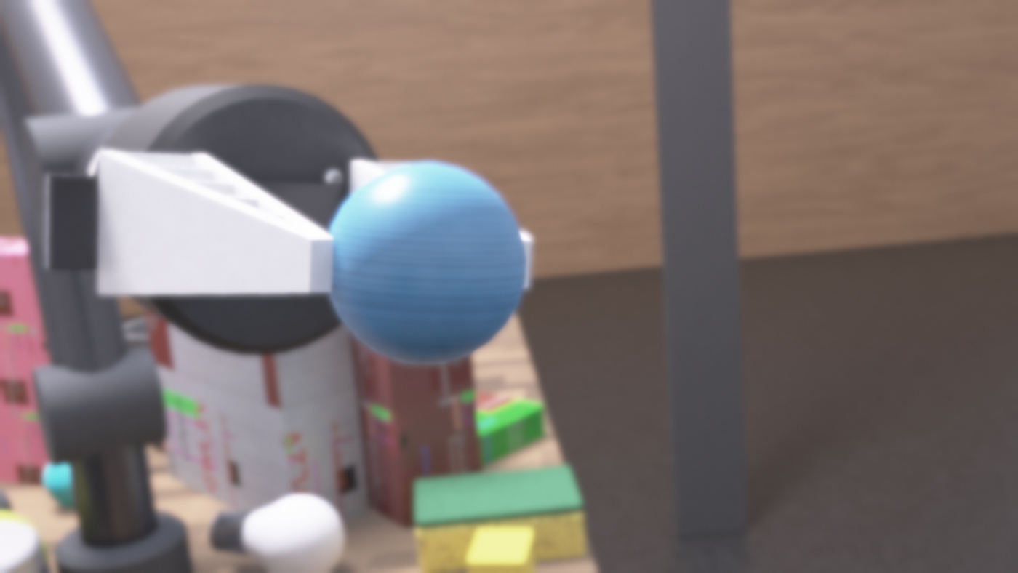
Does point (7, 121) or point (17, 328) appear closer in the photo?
point (7, 121)

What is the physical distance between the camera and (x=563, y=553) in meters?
0.699

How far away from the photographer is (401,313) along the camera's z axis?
0.720 ft

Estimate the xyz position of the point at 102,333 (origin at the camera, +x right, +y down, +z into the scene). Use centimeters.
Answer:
(-22.7, 2.6, 66.7)

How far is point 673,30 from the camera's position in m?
1.976

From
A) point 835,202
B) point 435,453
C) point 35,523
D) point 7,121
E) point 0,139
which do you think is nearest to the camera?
point 7,121

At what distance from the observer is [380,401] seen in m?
0.749

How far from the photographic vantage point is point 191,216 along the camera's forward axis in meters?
0.257

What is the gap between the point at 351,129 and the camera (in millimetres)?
327

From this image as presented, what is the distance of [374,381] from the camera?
0.751 m

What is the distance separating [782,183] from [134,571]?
390.9cm

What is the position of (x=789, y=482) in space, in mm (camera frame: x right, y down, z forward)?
(563, 393, 2395)

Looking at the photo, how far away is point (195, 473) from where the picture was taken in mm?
841

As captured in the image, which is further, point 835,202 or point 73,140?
point 835,202

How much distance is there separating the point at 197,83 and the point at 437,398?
11.689 feet

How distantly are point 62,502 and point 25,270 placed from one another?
162 millimetres

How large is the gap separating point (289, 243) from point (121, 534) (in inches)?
19.94

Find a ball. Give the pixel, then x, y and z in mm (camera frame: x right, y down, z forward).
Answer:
(426, 265), at (-15, -4, 217)
